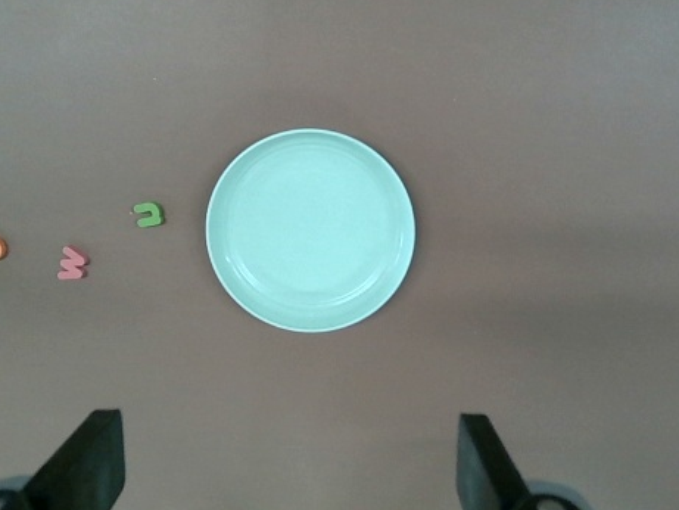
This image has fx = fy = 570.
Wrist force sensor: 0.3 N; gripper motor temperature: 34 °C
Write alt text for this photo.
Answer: A round plate and a few small letter-shaped pieces lie on a plain surface, with two dark gripper fingers at the bottom edge.
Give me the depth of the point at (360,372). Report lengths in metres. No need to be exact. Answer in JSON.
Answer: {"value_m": 0.61}
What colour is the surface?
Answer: Greyish brown
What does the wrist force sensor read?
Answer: 0.3 N
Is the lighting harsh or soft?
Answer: Soft and fairly dim
